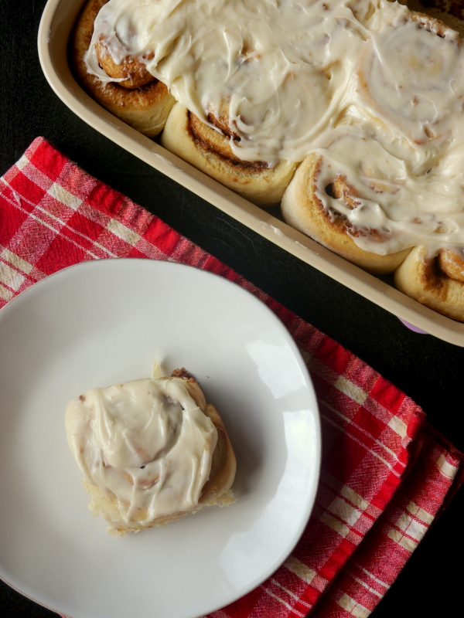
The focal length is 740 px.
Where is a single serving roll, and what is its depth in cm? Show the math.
Pixel: (151, 451)
Edge pixels: (66, 422), (233, 479)
Size in the image = sqrt((233 - 66)^2 + (479 - 422)^2) = 176 px
Real size ≈ 9.3 cm
Distance = focal length * real size / size in the image = 740 * 9.3 / 176 = 39.1 cm
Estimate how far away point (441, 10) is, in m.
0.434
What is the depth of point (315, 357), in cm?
43.3
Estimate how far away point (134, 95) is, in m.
0.397
